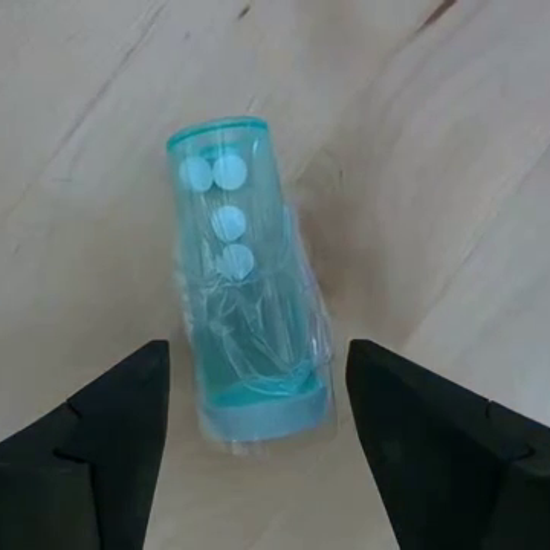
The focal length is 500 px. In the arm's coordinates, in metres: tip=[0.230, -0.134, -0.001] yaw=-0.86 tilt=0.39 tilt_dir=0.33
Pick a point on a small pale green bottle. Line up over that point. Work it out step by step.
Small pale green bottle: at (242, 275)
Where the gripper would land: (256, 366)
Offset right in the image ≈ -0.002 m
Offset up in the image ≈ 0.020 m
Image right, in the arm's axes = (cos(yaw), sin(yaw)) = (cos(-0.86), sin(-0.86)) = (0.652, -0.758)
Image up, in the arm's axes = (-sin(yaw), cos(yaw)) = (0.758, 0.652)
Move = offset right * image right + offset up * image up = -0.002 * (0.652, -0.758) + 0.020 * (0.758, 0.652) = (0.014, 0.015) m
Goal = tip + move = (0.230, -0.134) + (0.014, 0.015) = (0.244, -0.119) m
Length of the move = sqrt(0.014^2 + 0.015^2) = 0.021 m
Lined up to begin with (within 0.02 m)? 0.021 >= 0.02, so no
